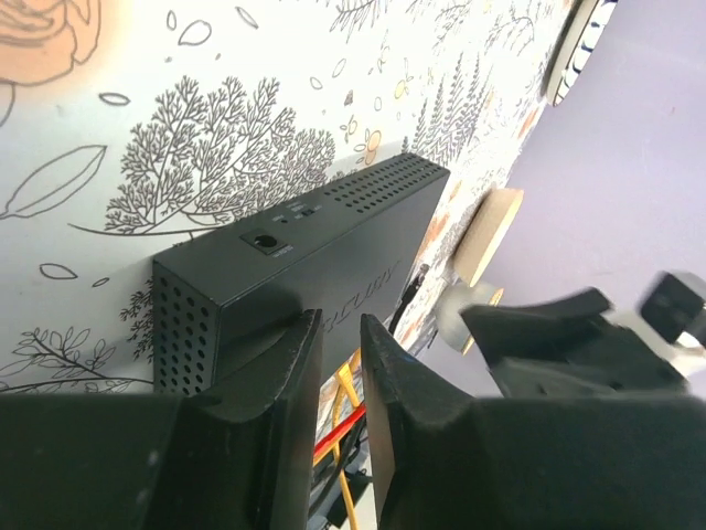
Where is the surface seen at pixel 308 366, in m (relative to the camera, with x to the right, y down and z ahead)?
(-0.008, 0.022, 0.099)

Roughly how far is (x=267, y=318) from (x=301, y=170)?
0.05 m

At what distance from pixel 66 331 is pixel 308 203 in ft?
0.27

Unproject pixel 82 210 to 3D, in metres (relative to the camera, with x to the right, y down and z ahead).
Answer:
(-0.053, -0.012, 0.086)

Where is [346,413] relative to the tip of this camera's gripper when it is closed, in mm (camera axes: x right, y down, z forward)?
(4, 136, 311)

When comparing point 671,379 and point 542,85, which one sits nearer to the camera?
point 671,379

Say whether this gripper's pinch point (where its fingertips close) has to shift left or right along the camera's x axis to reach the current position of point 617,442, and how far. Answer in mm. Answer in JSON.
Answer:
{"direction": "right", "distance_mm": 21}

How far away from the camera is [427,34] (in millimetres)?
180

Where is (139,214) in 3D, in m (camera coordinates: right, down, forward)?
(-0.047, -0.013, 0.099)

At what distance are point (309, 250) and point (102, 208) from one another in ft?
0.19

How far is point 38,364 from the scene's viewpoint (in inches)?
3.77

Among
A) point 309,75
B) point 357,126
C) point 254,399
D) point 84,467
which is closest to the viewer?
point 84,467

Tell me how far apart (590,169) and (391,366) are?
67.5 centimetres

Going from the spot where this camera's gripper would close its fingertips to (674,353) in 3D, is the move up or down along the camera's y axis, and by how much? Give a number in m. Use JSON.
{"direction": "down", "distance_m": 0.041}

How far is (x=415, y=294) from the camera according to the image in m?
0.46

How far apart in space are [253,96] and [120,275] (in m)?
0.06

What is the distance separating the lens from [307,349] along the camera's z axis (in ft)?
0.34

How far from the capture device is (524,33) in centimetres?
31.6

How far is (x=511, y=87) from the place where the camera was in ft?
1.20

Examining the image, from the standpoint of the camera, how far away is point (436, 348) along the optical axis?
0.86 m

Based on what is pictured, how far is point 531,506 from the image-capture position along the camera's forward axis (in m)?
0.03

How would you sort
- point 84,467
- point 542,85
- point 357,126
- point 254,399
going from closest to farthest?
point 84,467 → point 254,399 → point 357,126 → point 542,85

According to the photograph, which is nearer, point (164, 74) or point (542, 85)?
point (164, 74)

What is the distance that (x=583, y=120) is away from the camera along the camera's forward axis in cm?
62.7

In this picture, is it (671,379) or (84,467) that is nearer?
(84,467)

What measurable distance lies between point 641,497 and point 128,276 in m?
0.11

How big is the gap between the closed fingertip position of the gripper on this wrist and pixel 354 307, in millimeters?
44
